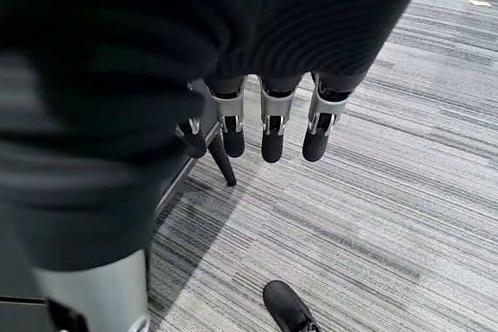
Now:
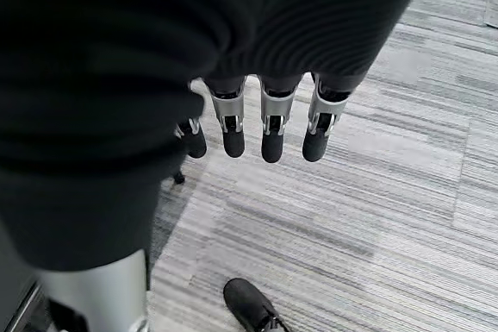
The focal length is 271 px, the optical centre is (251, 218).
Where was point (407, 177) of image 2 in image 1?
[464, 200]
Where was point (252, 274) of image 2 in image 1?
[292, 279]
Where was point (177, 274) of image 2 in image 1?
[222, 269]
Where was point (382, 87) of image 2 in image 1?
[443, 107]
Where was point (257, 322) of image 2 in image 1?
[294, 325]
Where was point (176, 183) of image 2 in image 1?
[228, 185]
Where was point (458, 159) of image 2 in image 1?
out of view
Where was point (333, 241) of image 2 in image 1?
[378, 258]
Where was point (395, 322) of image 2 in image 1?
out of view
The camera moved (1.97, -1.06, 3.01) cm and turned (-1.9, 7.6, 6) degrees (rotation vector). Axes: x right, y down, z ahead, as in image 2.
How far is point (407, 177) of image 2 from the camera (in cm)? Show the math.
In image 1: (464, 200)
Lens distortion: small
Without the rotation = (464, 200) rotated by (1.9, -7.6, -6) degrees = (409, 174)
Parallax in y = 174 - 177 = -3 px, too small to triangulate
Depth ~ 60.2 cm
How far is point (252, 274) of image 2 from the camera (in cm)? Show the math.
In image 1: (292, 279)
Lens distortion: small
Without the rotation = (292, 279) rotated by (1.9, -7.6, -6) degrees = (261, 266)
Parallax in x = 261 - 252 = 9 px, too small to triangulate
Depth ~ 54.4 cm
